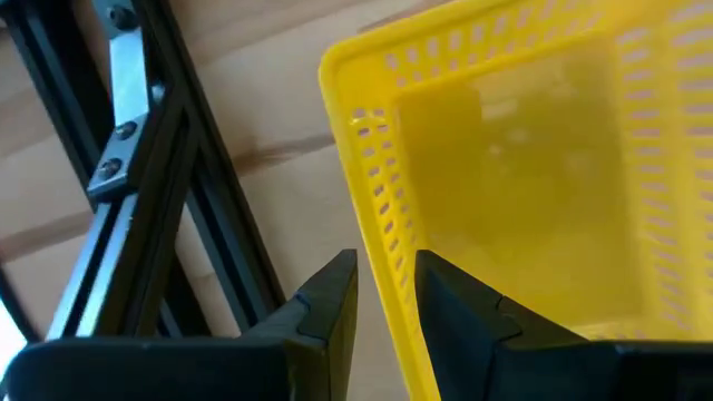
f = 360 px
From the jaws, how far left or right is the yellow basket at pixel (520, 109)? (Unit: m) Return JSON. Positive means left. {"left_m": -0.063}
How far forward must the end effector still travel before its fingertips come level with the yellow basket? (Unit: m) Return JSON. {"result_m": 0.071}
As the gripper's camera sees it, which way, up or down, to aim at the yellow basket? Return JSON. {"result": "up"}
